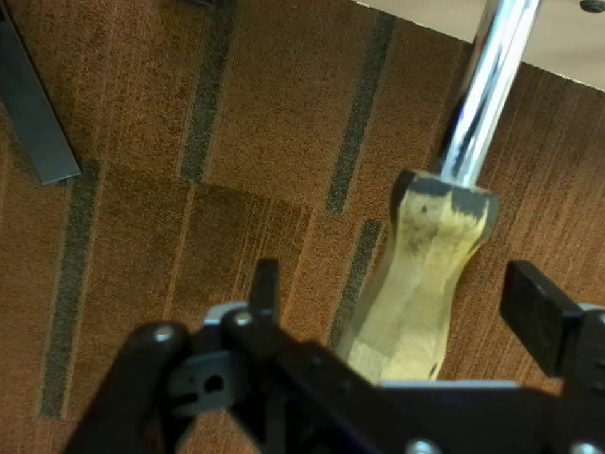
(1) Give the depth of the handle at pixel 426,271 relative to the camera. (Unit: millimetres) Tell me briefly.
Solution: Looking through the camera, the handle at pixel 426,271 is about 153 mm away.
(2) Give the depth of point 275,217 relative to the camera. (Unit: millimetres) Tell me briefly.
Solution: Looking through the camera, point 275,217 is about 1037 mm away.
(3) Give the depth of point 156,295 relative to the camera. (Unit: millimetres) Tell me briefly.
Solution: Looking through the camera, point 156,295 is about 1029 mm away.
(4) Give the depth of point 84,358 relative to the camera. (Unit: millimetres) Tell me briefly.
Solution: Looking through the camera, point 84,358 is about 1035 mm away.
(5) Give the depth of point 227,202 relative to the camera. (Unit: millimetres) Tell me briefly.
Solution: Looking through the camera, point 227,202 is about 1001 mm away.
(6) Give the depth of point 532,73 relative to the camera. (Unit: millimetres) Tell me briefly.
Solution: Looking through the camera, point 532,73 is about 1073 mm away.
